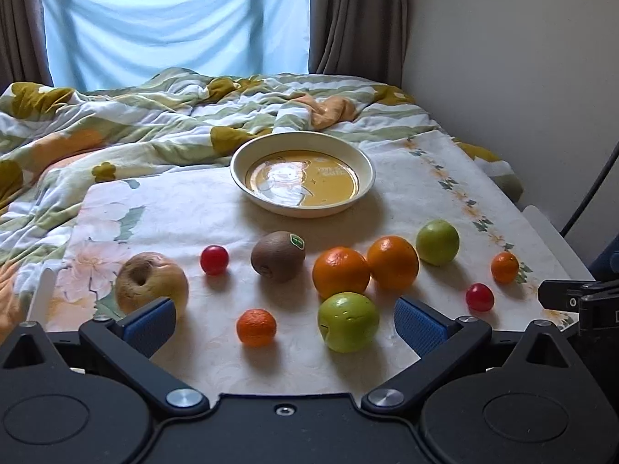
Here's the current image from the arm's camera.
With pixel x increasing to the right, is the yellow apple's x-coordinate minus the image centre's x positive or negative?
Negative.
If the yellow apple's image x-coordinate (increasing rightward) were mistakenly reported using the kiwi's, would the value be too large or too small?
Too large.
